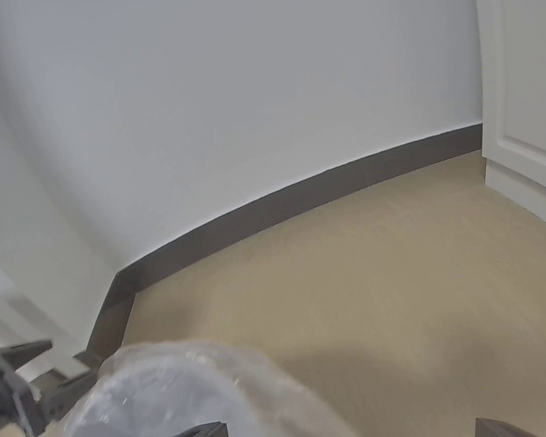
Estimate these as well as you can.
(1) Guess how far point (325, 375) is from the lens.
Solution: 14.0 inches
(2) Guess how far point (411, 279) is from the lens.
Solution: 17.2 inches
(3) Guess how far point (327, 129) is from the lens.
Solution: 27.8 inches
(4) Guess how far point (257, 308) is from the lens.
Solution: 21.5 inches
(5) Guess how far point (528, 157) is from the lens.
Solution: 16.0 inches
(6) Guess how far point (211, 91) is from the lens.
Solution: 25.1 inches
